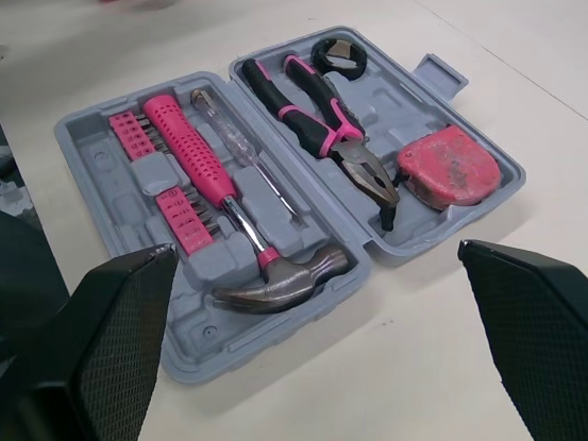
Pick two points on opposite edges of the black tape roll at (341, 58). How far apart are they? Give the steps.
Physical size ≈ 4.6 cm
Edge pixels: (311, 52), (366, 64)
Size in the image = √((366 − 311)² + (64 − 52)²) = 56 px
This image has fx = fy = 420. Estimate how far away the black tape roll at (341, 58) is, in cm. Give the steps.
Depth = focal length × physical size / size in the image = 420 × 4.6 / 56 = 34.5 cm
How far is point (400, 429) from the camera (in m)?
0.198
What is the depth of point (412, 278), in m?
0.244
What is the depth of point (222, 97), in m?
0.305
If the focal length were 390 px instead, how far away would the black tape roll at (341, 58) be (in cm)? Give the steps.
Depth = focal length × physical size / size in the image = 390 × 4.6 / 56 = 32.0 cm
